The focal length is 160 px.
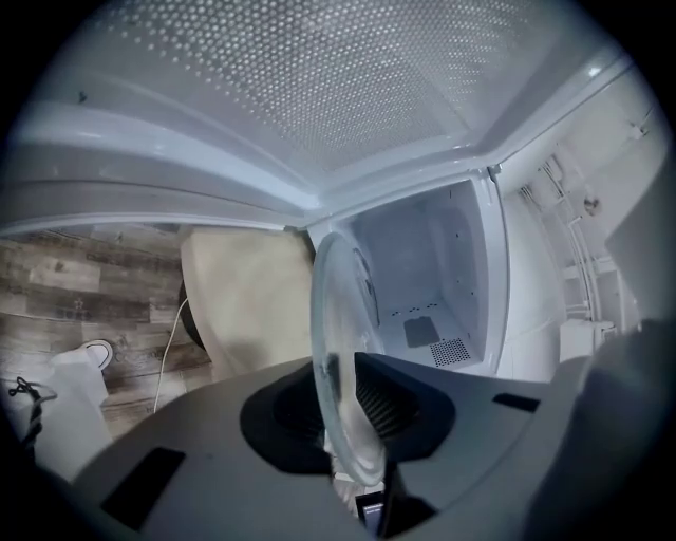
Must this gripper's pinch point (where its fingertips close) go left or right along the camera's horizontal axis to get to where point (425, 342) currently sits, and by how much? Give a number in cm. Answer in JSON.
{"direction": "right", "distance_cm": 17.2}

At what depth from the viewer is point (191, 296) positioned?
7.7 cm

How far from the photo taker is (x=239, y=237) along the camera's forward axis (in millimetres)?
118

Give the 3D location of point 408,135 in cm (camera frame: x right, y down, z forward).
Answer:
(4.5, -9.2, 8.1)

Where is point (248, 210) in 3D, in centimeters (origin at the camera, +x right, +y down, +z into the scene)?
(-6.1, -4.2, 9.5)

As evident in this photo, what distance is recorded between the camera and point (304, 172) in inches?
3.80

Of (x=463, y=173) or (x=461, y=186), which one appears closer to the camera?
(x=463, y=173)

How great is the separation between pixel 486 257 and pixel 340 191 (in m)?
0.18

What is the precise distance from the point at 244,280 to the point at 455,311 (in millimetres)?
412

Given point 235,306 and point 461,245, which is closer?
point 235,306

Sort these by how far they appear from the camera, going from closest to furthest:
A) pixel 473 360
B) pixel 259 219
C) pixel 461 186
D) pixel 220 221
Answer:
pixel 220 221 < pixel 259 219 < pixel 461 186 < pixel 473 360

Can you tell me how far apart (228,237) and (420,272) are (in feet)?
1.40

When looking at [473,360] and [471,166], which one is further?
[473,360]

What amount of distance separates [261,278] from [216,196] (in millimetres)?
81

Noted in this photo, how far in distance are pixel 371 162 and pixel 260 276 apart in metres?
0.13

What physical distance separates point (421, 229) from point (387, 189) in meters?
0.29

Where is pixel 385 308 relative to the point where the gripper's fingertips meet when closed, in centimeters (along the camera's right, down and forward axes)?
(12.6, 4.7, 34.7)

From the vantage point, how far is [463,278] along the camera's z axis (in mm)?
266

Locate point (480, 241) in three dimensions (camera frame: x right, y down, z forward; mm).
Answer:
(173, -40, 158)

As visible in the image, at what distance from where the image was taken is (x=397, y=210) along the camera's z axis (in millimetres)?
378

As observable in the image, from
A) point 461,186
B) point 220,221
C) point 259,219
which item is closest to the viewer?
point 220,221

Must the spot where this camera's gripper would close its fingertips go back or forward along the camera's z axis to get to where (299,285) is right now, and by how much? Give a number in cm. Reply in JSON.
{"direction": "forward", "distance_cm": 6.9}

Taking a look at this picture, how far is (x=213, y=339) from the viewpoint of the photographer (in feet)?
0.28

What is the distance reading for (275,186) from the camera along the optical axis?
0.288 ft

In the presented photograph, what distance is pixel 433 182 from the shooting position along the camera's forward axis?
0.14 meters

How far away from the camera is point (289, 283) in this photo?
16.5cm

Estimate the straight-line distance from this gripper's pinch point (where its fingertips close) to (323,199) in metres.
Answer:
0.12
